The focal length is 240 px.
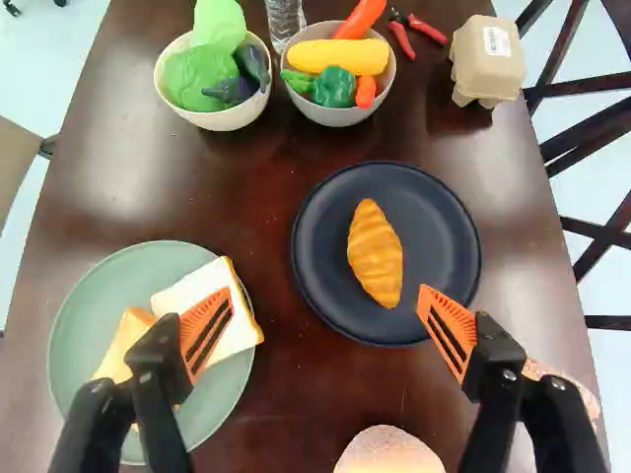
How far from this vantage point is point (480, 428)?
8.5cm

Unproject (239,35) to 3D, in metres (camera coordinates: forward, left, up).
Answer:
(0.316, 0.118, 0.290)

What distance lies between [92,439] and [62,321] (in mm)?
326

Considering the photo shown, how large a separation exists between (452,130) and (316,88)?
0.230 m

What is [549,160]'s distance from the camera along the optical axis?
1.578 ft

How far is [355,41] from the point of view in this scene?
333mm

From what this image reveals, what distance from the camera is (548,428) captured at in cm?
9.0

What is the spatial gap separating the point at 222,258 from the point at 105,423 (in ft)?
0.672

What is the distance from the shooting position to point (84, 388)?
9.9 cm

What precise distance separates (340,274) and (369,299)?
0.163ft

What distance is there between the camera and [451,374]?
29.3 centimetres

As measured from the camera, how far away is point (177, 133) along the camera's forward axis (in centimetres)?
37.9

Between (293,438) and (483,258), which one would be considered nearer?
(293,438)

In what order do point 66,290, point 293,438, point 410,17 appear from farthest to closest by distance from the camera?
point 410,17 → point 66,290 → point 293,438

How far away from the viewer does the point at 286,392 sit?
11.26 inches

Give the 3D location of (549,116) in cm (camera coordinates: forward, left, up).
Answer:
(125.2, -123.6, 71.6)

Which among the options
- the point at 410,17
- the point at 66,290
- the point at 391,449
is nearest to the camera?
the point at 391,449

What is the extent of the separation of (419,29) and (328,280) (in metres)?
0.498

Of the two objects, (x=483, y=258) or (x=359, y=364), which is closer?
(x=359, y=364)

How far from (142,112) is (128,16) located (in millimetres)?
258

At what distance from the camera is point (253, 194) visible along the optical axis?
0.354m

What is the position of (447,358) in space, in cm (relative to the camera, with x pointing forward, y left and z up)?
(13.8, -7.2, -6.6)

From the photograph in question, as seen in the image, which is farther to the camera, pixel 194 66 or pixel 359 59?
pixel 359 59
